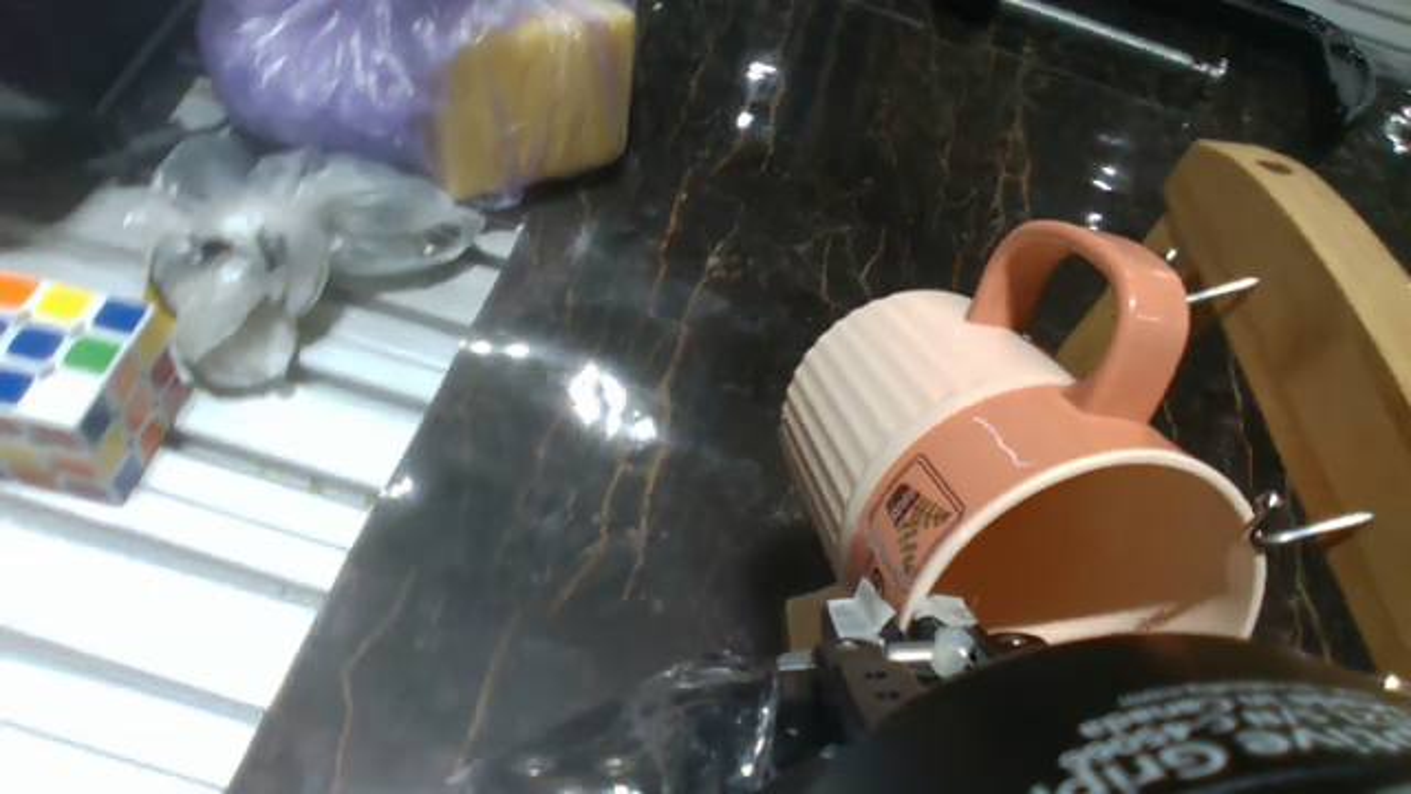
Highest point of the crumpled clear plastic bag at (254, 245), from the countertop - 6 cm
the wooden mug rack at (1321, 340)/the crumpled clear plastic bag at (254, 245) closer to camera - The wooden mug rack
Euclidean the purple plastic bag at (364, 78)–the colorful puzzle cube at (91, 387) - 16 cm
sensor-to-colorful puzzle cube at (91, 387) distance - 32 cm
